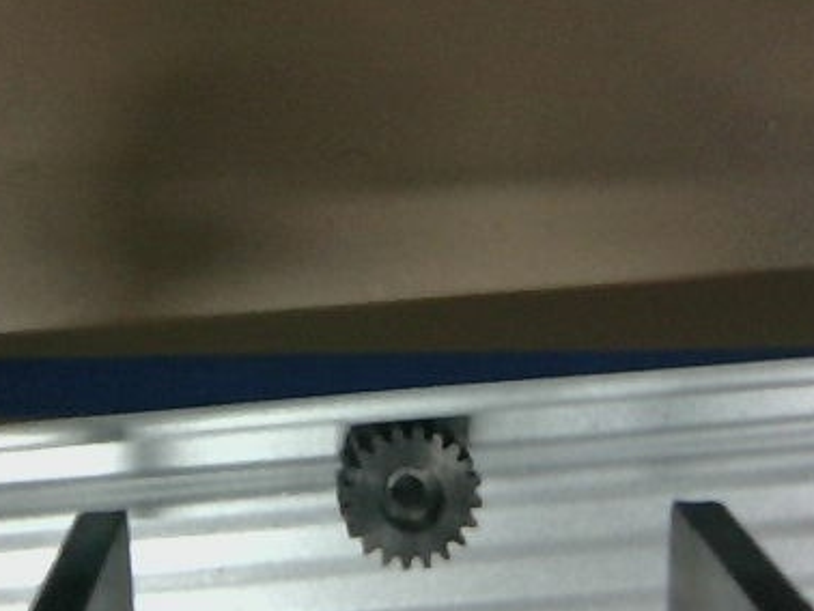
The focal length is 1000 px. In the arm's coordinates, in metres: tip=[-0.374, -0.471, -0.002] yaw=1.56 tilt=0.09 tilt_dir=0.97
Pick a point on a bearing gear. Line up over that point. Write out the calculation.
Bearing gear: at (405, 482)
Where the gripper would land: (394, 540)
Gap right in the image ≈ 0.001 m
Gap up in the image ≈ 0.013 m
Image right, in the arm's axes = (cos(yaw), sin(yaw)) = (cos(1.56), sin(1.56)) = (0.011, 1.000)
Image up, in the arm's axes = (-sin(yaw), cos(yaw)) = (-1.000, 0.011)
Move = gap right * image right + gap up * image up = 0.001 * (0.011, 1.000) + 0.013 * (-1.000, 0.011) = (-0.013, 0.001) m
Target = tip + move = (-0.374, -0.471) + (-0.013, 0.001) = (-0.387, -0.470) m
Length of the move = sqrt((-0.013)^2 + 0.001^2) = 0.013 m
Lined up already (within 0.02 m)? 0.013 < 0.02, so yes
